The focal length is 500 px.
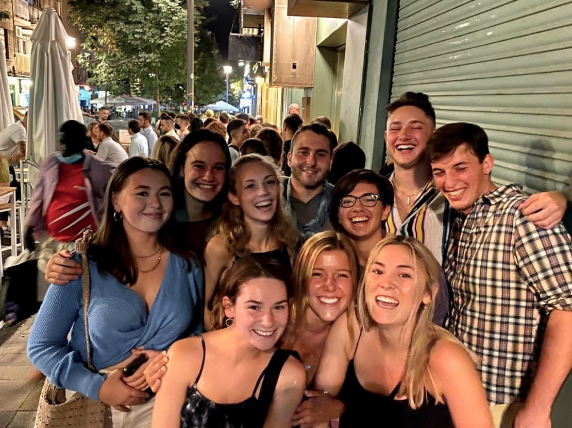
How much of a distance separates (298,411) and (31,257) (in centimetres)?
217

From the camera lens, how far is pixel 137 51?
23.6 metres

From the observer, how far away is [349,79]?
6.19 metres

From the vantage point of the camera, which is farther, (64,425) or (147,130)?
(147,130)

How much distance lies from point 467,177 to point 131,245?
1552 millimetres

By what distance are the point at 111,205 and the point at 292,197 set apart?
4.90 ft

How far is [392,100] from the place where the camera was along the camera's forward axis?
508 cm

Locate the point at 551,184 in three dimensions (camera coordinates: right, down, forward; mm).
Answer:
(1243, -138, 2392)

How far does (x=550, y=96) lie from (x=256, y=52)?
13.7 metres

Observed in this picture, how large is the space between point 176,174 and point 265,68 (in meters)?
12.5

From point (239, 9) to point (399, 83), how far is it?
1129 cm

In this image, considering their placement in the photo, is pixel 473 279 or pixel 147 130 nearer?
pixel 473 279

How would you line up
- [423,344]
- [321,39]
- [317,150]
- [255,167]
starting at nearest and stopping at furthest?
[423,344] < [255,167] < [317,150] < [321,39]

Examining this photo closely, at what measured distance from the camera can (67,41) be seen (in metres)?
6.86

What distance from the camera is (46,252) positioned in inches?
136

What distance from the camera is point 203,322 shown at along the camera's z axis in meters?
2.46

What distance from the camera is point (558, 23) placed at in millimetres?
2379

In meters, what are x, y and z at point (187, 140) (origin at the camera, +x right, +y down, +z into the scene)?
(-0.63, -0.47, 3.24)

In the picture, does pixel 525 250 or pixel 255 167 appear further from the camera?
pixel 255 167

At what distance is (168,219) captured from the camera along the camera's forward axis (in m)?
2.43

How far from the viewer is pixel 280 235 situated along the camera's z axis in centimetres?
283

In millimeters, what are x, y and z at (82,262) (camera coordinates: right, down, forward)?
(-897, 215, 2196)

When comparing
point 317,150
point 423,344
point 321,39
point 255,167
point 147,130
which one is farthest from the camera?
point 147,130
